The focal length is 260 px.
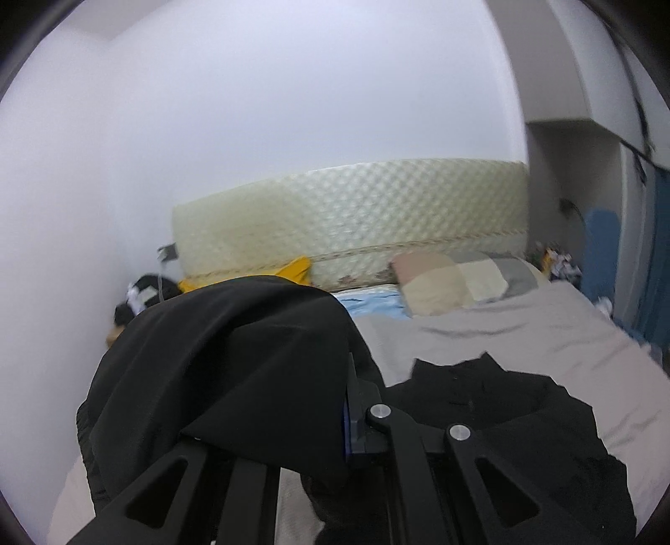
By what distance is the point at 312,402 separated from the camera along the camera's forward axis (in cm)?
8.3

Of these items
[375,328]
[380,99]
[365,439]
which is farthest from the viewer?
[380,99]

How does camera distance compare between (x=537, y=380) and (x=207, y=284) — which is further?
(x=207, y=284)

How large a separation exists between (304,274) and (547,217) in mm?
1349

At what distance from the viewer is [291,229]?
3.452 feet

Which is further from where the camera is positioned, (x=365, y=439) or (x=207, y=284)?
(x=207, y=284)

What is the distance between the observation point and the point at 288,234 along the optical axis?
1060 mm

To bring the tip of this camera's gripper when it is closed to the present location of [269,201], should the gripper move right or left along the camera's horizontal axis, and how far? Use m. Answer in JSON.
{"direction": "left", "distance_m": 0.261}

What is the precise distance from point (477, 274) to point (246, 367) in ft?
3.207

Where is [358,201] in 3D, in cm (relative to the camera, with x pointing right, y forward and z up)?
(10.6, 101.1, 37.5)

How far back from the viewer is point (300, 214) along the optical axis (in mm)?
1031

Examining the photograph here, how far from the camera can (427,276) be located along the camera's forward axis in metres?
0.912

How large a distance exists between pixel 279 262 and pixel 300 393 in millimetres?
1059

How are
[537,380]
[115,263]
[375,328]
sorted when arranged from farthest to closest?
[115,263] → [375,328] → [537,380]

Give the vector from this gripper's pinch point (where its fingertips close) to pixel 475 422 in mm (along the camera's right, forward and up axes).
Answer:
(278, 269, -215)

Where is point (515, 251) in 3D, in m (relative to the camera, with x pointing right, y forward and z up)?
(0.932, 1.059, 0.213)

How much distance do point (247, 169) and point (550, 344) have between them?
51.84 inches

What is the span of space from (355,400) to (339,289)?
1061 millimetres

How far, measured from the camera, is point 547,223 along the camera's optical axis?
1022 millimetres

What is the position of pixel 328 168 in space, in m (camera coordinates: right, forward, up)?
(-0.018, 0.972, 0.512)

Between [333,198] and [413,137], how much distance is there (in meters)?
0.472

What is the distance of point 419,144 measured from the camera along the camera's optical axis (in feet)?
3.163

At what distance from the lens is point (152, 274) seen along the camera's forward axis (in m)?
1.243

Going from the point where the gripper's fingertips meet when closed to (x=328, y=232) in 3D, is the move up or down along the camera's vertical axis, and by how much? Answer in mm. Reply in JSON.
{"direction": "up", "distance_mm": 290}

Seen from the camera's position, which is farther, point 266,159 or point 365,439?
point 266,159

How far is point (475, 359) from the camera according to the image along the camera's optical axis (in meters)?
0.545

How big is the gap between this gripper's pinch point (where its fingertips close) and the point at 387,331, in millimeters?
619
